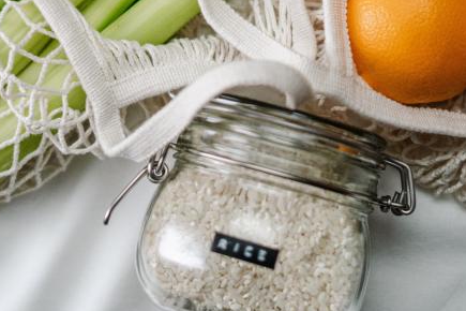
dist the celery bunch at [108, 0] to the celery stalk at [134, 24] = 2 centimetres
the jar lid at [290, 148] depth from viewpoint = 57 centimetres
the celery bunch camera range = 62 centimetres
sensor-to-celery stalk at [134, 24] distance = 62 centimetres
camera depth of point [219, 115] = 58 centimetres
